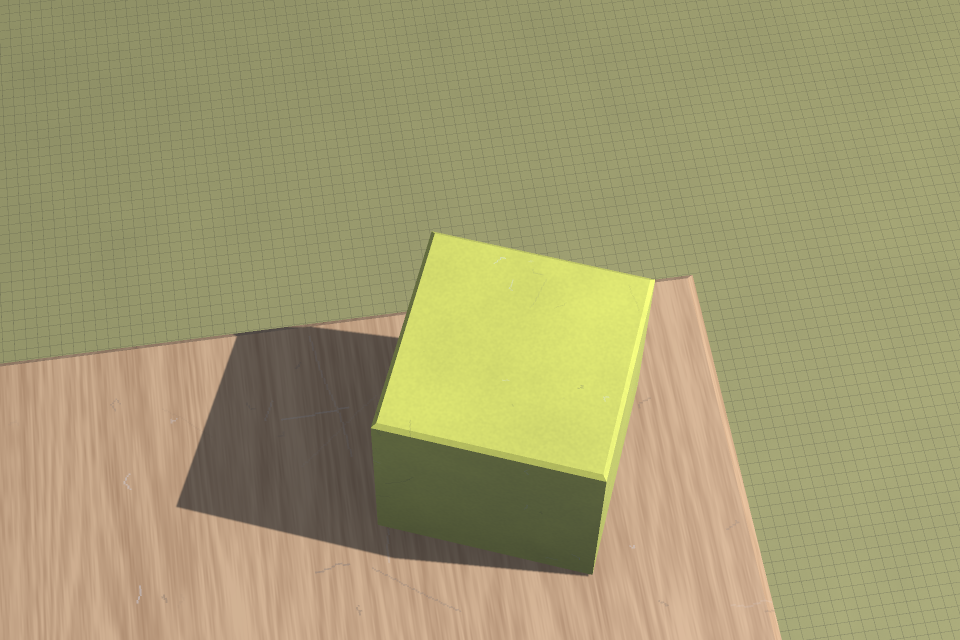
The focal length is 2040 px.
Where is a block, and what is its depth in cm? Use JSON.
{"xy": [509, 401], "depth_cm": 44.6}
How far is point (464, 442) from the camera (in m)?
0.441
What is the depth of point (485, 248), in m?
0.466
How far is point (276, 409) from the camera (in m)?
0.503
